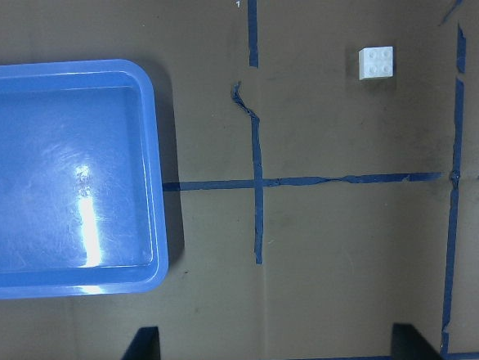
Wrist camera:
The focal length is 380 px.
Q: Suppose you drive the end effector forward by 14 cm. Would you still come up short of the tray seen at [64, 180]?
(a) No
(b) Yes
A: b
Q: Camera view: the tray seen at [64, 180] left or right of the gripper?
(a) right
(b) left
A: b
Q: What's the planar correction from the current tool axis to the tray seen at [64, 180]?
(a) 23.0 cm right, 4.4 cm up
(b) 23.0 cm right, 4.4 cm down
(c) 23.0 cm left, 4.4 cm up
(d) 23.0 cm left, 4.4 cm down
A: c
